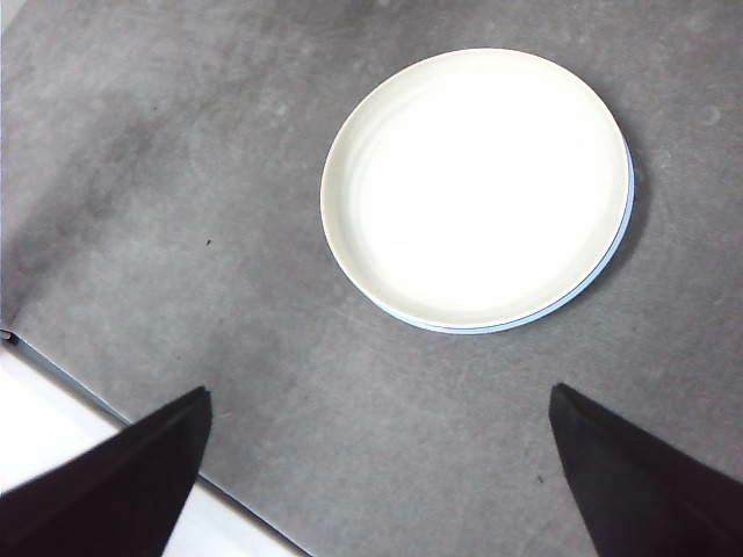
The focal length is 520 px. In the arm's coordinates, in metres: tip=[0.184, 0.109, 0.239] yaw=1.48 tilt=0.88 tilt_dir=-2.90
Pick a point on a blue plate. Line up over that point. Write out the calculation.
Blue plate: pixel (624, 226)
Spot straight below the gripper: (516, 477)
Offset right in the picture ≈ 0.082 m
Offset up in the picture ≈ 0.138 m
Picture right, in the arm's axes = (cos(yaw), sin(yaw)) = (cos(1.48), sin(1.48)) = (0.091, 0.996)
Picture up, in the arm's axes = (-sin(yaw), cos(yaw)) = (-0.996, 0.091)
Move = offset right × picture right + offset up × picture up = 0.082 × (0.091, 0.996) + 0.138 × (-0.996, 0.091) = (-0.130, 0.094) m
Goal = tip + move = (0.184, 0.109) + (-0.130, 0.094) = (0.054, 0.203) m
Length of the move = √((-0.130)² + 0.094²) = 0.160 m
Lined up before the move (within 0.02 m)? 0.160 ≥ 0.02, so no
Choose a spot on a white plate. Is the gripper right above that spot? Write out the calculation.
White plate: pixel (476, 187)
Spot straight below the gripper: (516, 477)
Offset right in the picture ≈ -0.005 m
Offset up in the picture ≈ 0.194 m
Picture right, in the arm's axes = (cos(yaw), sin(yaw)) = (cos(1.48), sin(1.48)) = (0.091, 0.996)
Picture up, in the arm's axes = (-sin(yaw), cos(yaw)) = (-0.996, 0.091)
Move = offset right × picture right + offset up × picture up = -0.005 × (0.091, 0.996) + 0.194 × (-0.996, 0.091) = (-0.194, 0.013) m
Goal = tip + move = (0.184, 0.109) + (-0.194, 0.013) = (-0.010, 0.122) m
Length of the move = √((-0.194)² + 0.013²) = 0.194 m
Lined up (within 0.02 m)? 0.194 ≥ 0.02, so no
